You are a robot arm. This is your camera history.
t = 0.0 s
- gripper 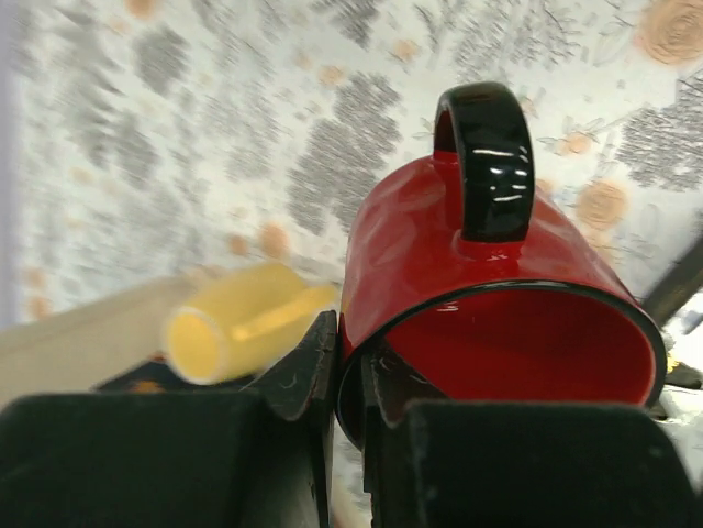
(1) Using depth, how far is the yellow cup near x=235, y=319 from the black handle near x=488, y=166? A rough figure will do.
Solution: My estimate is 0.24 m.
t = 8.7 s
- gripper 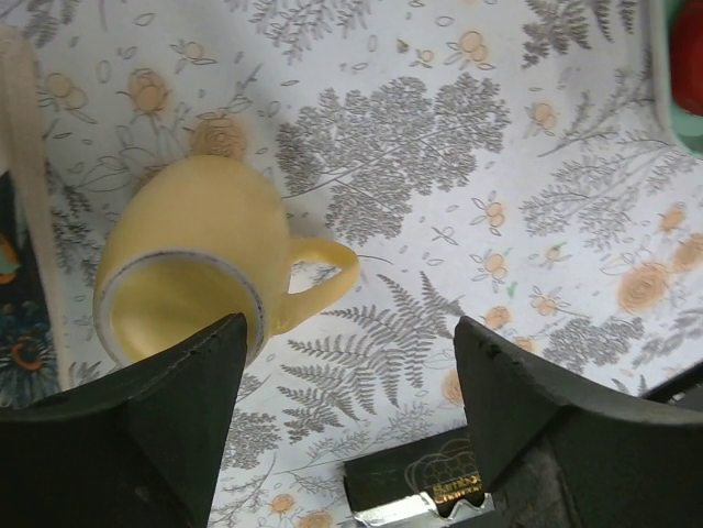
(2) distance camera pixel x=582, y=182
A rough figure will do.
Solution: Approximately 0.27 m.
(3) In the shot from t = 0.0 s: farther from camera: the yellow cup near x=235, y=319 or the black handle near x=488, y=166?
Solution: Looks like the yellow cup.
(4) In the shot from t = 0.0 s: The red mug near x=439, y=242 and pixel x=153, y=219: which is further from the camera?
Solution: pixel x=153, y=219
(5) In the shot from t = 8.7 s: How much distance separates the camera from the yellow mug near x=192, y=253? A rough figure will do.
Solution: 0.14 m.
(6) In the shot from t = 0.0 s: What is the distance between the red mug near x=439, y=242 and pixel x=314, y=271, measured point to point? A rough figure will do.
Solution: Estimated: 0.26 m.
